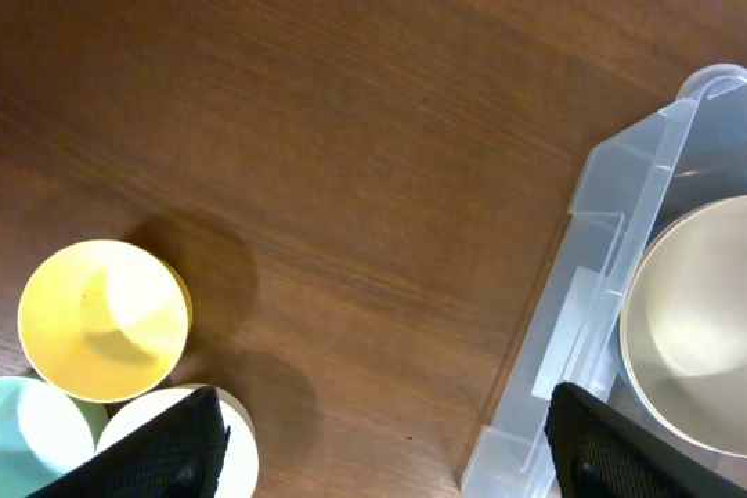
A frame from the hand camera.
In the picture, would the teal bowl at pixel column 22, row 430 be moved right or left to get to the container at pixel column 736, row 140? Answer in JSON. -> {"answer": "right"}
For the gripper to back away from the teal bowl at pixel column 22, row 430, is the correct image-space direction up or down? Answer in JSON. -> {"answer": "up"}
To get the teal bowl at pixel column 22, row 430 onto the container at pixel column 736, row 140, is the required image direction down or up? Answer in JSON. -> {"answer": "up"}
